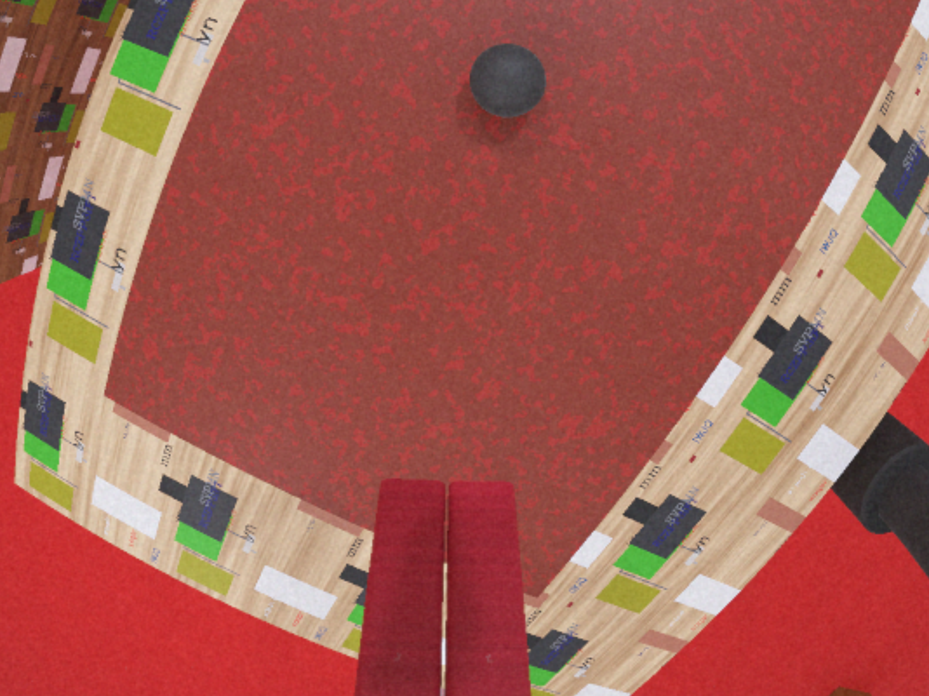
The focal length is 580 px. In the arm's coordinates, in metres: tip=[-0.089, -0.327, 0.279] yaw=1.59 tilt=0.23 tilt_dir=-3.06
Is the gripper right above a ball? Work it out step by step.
Ball: pixel (507, 80)
Going straight down, the gripper lands at: (457, 275)
Error right in the image ~ 0.021 m
Error up in the image ~ 0.110 m
Image right, in the arm's axes = (cos(yaw), sin(yaw)) = (cos(1.59), sin(1.59)) = (-0.019, 1.000)
Image up, in the arm's axes = (-sin(yaw), cos(yaw)) = (-1.000, -0.019)
Move = error right * image right + error up * image up = 0.021 * (-0.019, 1.000) + 0.110 * (-1.000, -0.019) = (-0.110, 0.019) m
Goal = tip + move = (-0.089, -0.327) + (-0.110, 0.019) = (-0.199, -0.308) m
Distance to move = sqrt((-0.110)**2 + 0.019**2) = 0.112 m
Lined up (within 0.02 m)? 0.112 >= 0.02, so no
